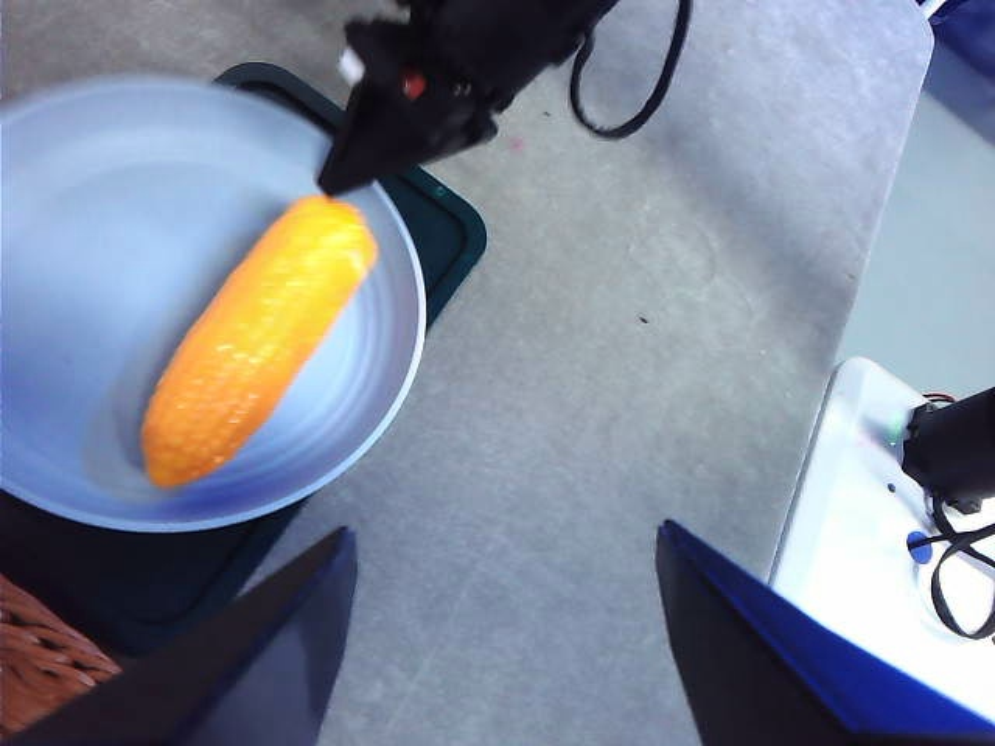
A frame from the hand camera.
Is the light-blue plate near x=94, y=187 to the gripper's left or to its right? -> Left
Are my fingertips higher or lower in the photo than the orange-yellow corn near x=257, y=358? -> Lower
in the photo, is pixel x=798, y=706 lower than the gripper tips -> Yes
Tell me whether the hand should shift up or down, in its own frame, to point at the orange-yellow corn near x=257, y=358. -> Down
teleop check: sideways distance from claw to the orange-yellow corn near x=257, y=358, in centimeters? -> 10.2 cm left
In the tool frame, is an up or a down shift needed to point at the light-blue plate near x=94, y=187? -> Up
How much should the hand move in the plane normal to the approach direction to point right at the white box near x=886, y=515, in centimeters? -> 23.1 cm right / 16.3 cm down
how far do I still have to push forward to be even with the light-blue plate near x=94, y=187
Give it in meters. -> 0.229 m
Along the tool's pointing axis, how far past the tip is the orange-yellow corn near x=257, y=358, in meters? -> 0.164 m
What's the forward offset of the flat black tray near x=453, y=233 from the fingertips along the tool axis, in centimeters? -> 29.4 cm
